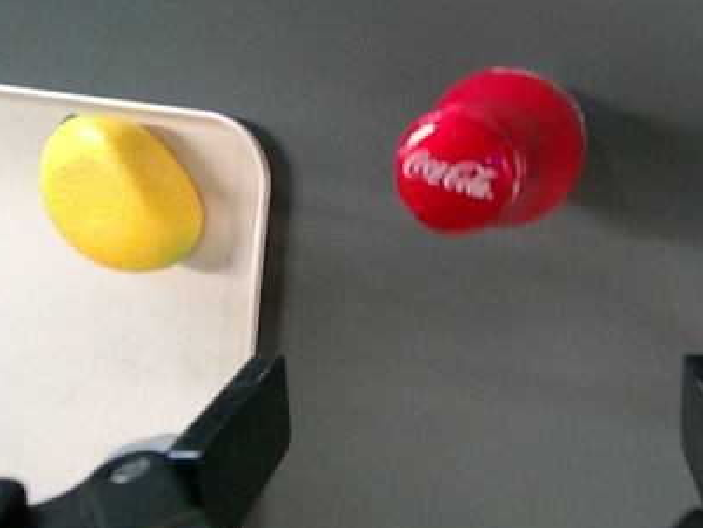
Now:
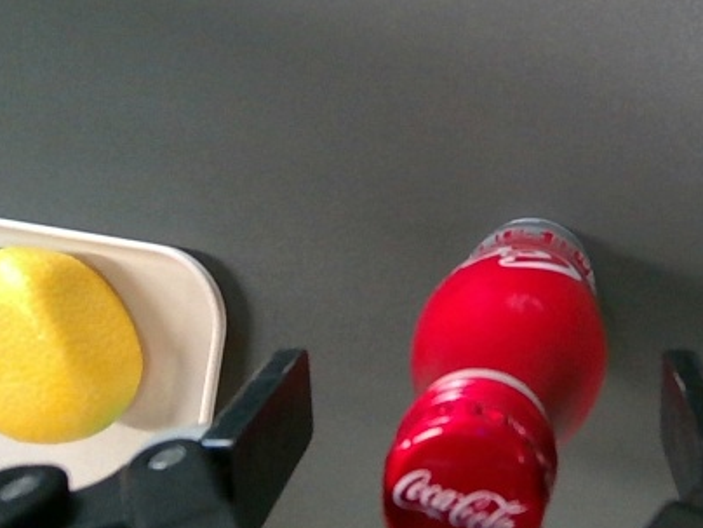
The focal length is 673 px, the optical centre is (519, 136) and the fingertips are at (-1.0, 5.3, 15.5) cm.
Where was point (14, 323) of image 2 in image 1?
[97, 170]
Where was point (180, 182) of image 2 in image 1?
[224, 58]
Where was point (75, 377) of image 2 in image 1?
[150, 213]
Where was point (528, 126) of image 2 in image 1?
out of view
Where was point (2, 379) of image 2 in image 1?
[92, 215]
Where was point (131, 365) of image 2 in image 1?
[193, 210]
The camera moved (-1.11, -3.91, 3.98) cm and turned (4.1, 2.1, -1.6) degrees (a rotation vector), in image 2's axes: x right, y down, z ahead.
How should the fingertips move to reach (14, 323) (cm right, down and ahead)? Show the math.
Match in image 1: (97, 170)
Lens distortion: small
With the camera's turn undone = (97, 170) rotated by (-4.1, -2.1, 1.6) degrees = (58, 207)
Disparity in y = 207 - 323 = -116 px
Pixels from centre = 207 - 136 = 71 px
Depth = (focal length × move down - pixels from centre × move ahead) / disparity = (673 × (-3.91) - 71 × 3.98) / (-116) = (-2631.43 - 282.58) / (-116) = -2914.01 / (-116) = 25.1 cm
Right of the camera ≈ -19.1 cm
Down from the camera ≈ 7.0 cm
Offset = (right, down, depth) - fingertips = (-19.1, 7.0, 25.1) - (-1.0, 5.3, 15.5) = (-18.1, 1.7, 9.6) cm
Between the fingers? no
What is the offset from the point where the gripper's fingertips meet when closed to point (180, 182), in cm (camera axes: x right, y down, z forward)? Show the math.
Match in image 1: (224, 58)
Lens distortion: small
With the camera's turn undone = (224, 58) rotated by (-4.1, -2.1, 1.6) degrees = (198, 97)
Disparity in y = 97 - 182 = -85 px
Pixels from centre = 97 - 136 = -39 px
Depth = (focal length × move down - pixels from centre × move ahead) / disparity = (673 × (-3.91) - (-39) × 3.98) / (-85) = (-2631.43 - (-155.22)) / (-85) = -2476.21 / (-85) = 29.1 cm
Right of the camera ≈ -14.8 cm
Down from the camera ≈ 2.0 cm
Offset = (right, down, depth) - fingertips = (-14.8, 2.0, 29.1) - (-1.0, 5.3, 15.5) = (-13.8, -3.3, 13.6) cm
Between the fingers? no
